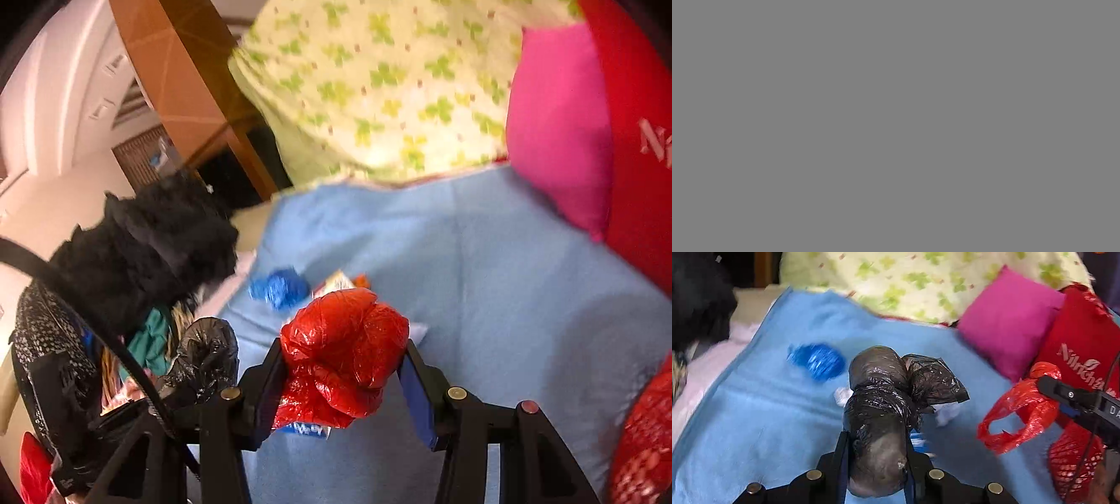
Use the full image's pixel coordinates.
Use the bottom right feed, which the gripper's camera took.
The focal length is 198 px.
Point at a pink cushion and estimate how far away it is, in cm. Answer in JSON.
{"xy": [1009, 322], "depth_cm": 44.9}
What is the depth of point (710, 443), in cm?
21.1
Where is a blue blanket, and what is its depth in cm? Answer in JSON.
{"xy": [759, 423], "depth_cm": 26.1}
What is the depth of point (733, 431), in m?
0.239
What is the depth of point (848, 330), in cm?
54.8
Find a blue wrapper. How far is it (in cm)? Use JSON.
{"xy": [817, 360], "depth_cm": 33.1}
